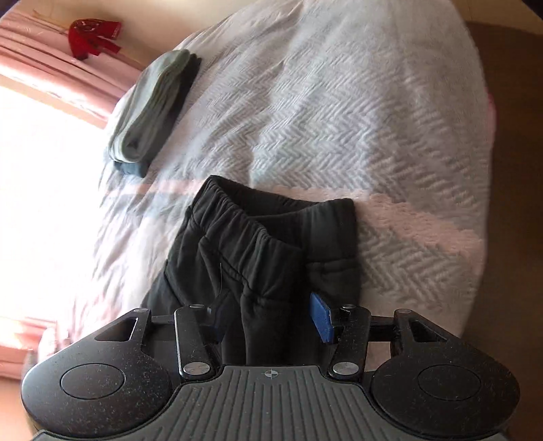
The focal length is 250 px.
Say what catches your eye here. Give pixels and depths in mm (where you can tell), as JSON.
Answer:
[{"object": "elastic waistband", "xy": [238, 217]}, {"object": "pale herringbone blanket", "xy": [339, 119], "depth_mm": 182}]

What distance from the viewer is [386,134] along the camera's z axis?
0.150m

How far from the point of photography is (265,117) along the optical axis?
25.9 cm

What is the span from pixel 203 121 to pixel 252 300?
1.011 feet

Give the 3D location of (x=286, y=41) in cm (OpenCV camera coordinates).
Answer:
(2.6, -26.5, 27.7)

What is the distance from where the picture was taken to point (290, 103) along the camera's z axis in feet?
0.767

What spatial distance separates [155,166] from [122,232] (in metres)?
0.160

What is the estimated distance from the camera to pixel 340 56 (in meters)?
0.193

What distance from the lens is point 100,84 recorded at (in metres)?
1.350

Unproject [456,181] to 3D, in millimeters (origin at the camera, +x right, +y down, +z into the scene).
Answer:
(118, -31, 124)

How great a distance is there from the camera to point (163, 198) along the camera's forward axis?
1.209 ft

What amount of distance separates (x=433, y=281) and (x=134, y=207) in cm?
49.7

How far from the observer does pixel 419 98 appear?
0.451 ft

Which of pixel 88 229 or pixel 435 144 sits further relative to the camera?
pixel 88 229

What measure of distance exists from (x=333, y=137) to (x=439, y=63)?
0.390 feet

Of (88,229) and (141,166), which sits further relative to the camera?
(88,229)

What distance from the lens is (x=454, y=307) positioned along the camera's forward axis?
11.5 cm

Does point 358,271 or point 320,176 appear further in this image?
point 320,176
